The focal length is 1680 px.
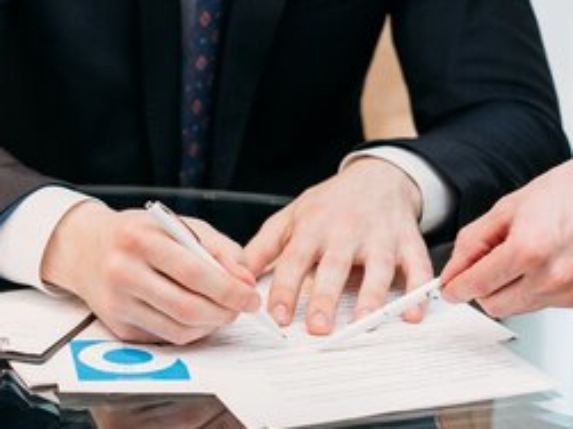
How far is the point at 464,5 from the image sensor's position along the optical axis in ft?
6.85

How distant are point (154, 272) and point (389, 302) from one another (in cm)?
26

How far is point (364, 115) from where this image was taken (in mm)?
2356

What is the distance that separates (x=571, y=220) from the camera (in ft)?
4.81

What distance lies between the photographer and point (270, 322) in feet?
4.82

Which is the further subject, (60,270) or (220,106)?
(220,106)

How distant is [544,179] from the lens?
152 cm

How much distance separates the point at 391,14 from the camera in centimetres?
219

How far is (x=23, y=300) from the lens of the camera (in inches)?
59.9

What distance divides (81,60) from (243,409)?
0.86 meters

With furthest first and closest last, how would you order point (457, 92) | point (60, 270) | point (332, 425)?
point (457, 92) > point (60, 270) > point (332, 425)

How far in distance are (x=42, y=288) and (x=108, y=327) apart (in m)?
0.12

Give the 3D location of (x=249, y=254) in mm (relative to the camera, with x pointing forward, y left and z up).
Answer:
(1599, 35, -38)

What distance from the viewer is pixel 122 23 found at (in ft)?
6.64

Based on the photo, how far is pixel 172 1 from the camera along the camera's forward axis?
6.59 ft

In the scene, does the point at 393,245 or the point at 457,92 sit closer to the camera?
the point at 393,245

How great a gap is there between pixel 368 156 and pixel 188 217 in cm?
21

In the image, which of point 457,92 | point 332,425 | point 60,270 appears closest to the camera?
point 332,425

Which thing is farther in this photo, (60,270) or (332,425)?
(60,270)

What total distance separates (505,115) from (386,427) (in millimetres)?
782

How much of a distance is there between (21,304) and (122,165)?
0.62 metres

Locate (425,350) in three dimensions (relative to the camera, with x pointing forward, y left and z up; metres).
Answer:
(1.43, -0.12, -0.11)

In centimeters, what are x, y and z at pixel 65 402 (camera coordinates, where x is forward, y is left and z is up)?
(129, 17, -15)
